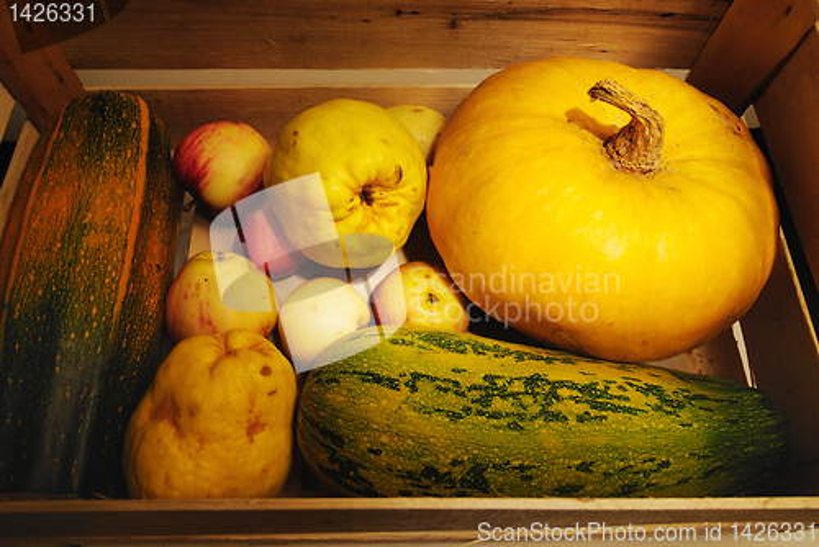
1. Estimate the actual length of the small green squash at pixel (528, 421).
26.6 cm
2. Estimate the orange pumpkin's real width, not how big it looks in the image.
20.8 cm
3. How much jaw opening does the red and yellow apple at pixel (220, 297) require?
7.1 cm
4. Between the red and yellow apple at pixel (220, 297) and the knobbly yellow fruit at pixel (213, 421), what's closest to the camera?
the knobbly yellow fruit
